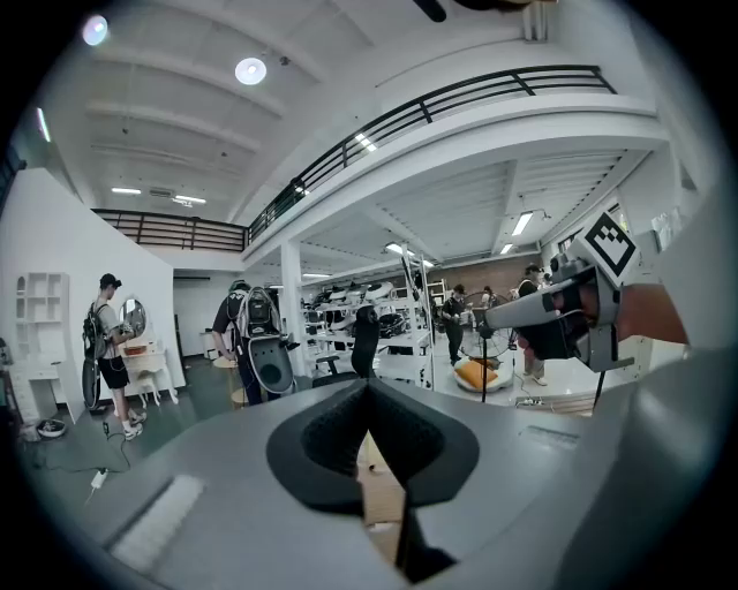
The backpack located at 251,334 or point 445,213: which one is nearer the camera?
I'd say the backpack located at 251,334.
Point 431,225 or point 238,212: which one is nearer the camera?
I'd say point 431,225.
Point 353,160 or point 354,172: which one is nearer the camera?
I'd say point 354,172.
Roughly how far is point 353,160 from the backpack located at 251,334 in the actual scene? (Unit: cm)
Around 258 centimeters.
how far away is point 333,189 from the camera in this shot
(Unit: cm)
The depth is 197 centimeters.
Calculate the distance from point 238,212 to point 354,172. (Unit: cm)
Somewhere around 549 centimeters.
